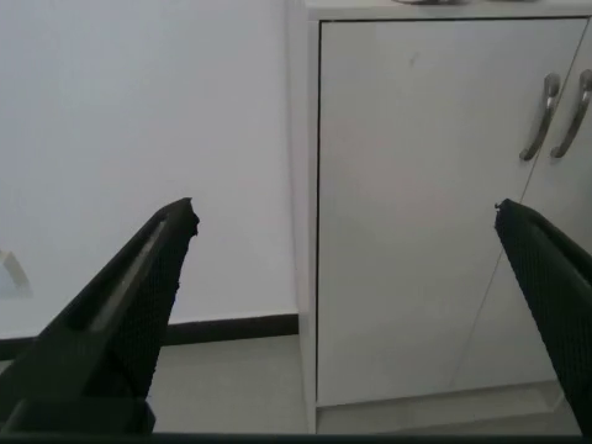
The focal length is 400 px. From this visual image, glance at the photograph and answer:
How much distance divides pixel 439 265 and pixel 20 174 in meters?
0.595

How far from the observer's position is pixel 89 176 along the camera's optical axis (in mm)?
606

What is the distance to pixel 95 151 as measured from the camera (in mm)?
587

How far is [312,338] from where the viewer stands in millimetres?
505

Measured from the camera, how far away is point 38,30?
0.501 m

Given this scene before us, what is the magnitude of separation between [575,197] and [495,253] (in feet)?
0.335

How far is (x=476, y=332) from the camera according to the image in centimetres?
55.2

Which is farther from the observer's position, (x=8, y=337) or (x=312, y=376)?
(x=8, y=337)

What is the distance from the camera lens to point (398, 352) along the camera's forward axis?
1.827ft

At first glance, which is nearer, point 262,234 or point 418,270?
point 418,270

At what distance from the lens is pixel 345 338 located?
1.696 feet

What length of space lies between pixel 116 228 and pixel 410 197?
485 mm

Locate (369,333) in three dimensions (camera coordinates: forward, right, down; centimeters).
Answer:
(51.9, 9.7, 14.7)

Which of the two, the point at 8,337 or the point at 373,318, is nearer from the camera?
the point at 373,318

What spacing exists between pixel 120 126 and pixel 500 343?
635 millimetres

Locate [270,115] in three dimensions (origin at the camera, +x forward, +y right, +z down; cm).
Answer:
(58.4, -3.6, -15.5)

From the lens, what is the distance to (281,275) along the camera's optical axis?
29.44 inches

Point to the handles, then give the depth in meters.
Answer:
(579, 112), 0.349 meters
